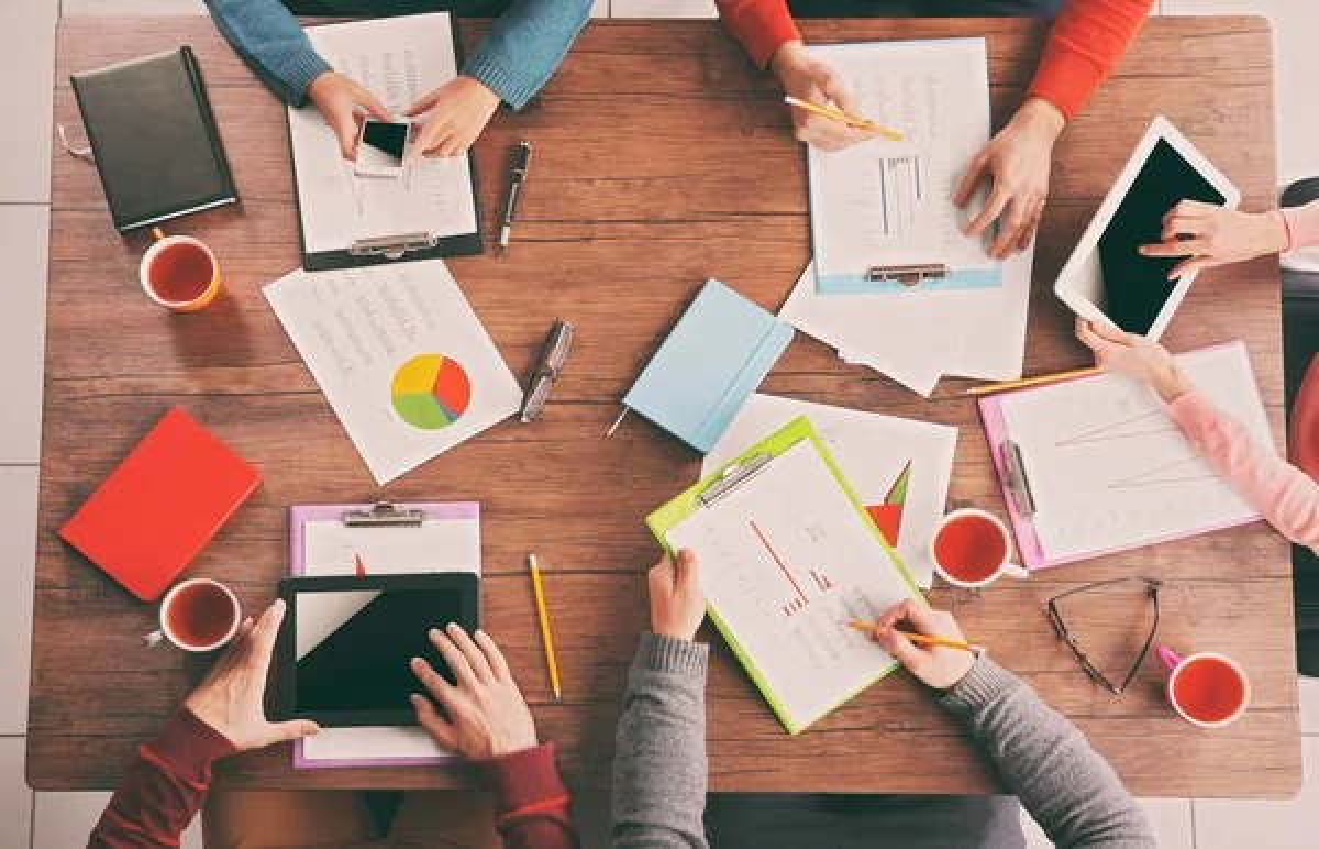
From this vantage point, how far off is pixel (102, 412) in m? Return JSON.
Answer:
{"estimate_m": 1.73}
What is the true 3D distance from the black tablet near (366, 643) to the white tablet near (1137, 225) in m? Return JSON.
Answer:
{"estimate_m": 1.05}
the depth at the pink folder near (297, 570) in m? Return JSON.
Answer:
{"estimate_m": 1.71}
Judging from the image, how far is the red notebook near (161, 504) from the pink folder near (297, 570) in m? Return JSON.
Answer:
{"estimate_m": 0.18}
